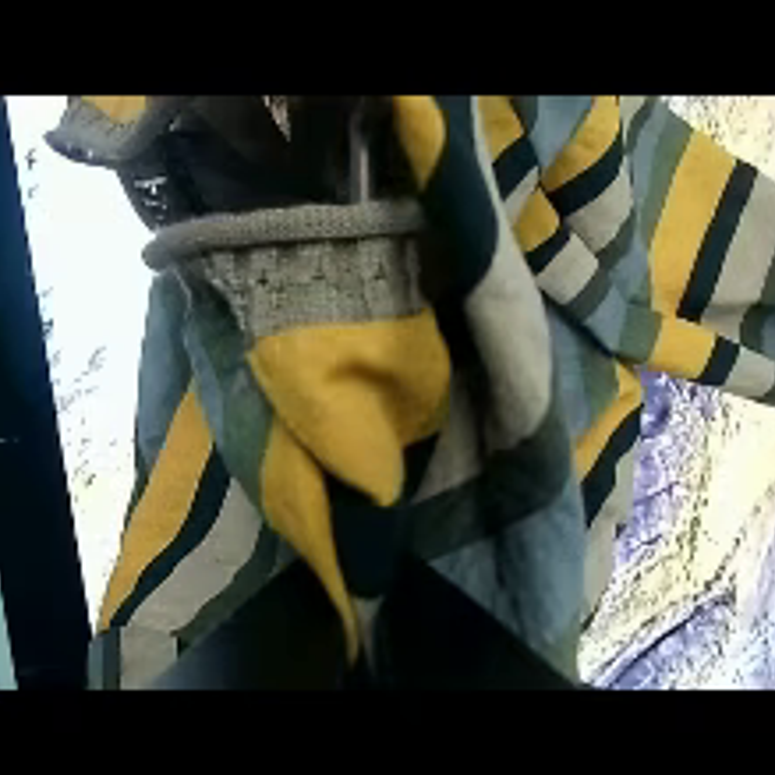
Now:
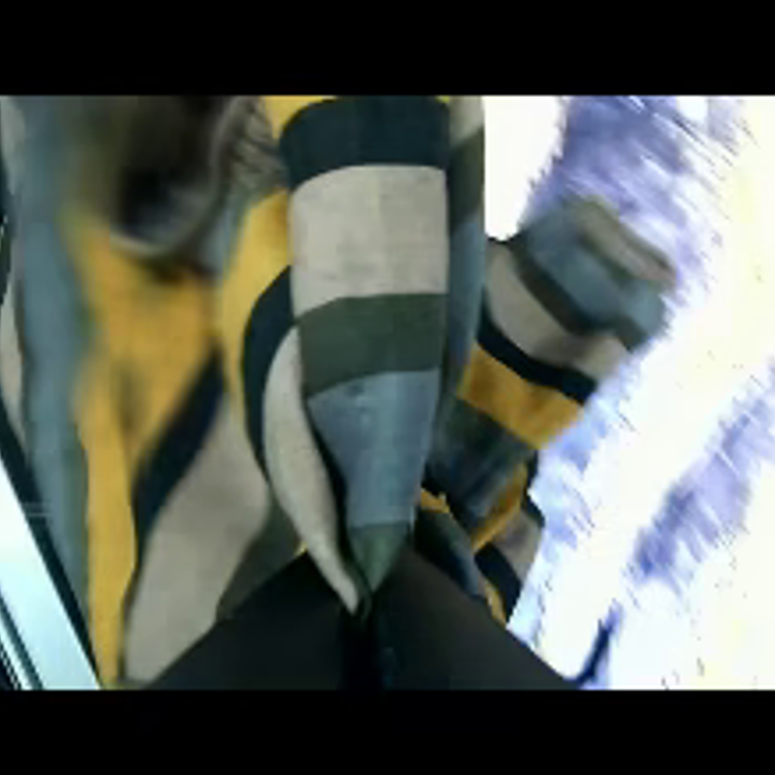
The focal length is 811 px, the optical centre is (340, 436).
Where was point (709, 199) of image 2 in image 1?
[676, 466]
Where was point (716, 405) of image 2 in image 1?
[615, 649]
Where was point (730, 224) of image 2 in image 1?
[685, 494]
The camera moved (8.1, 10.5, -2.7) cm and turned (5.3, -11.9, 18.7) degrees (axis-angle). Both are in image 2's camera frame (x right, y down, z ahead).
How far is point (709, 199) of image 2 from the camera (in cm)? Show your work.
In image 1: (676, 466)
Lens distortion: small
Corrected for the turn = (676, 466) rotated by (-5.3, 11.9, -18.7) degrees = (896, 396)
Parallax in y = 396 - 199 = 197 px
Pixels from centre = 396 - 436 = -40 px
Depth = (focal length × move down - pixels from centre × move ahead) / parallax = (811 × 10.5 - (-40) × (-2.7)) / 197 = (8515.5 - 108) / 197 = 8407.5 / 197 = 42.7 cm
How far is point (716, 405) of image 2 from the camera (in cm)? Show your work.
In image 1: (615, 649)
Lens distortion: small
Corrected for the turn = (615, 649) rotated by (-5.3, 11.9, -18.7) degrees = (905, 615)
Parallax in y = 615 - 405 = 210 px
Pixels from centre = 615 - 436 = 179 px
Depth = (focal length × move down - pixels from centre × move ahead) / parallax = (811 × 10.5 - 179 × (-2.7)) / 210 = (8515.5 - (-483.3)) / 210 = 8998.8 / 210 = 42.9 cm
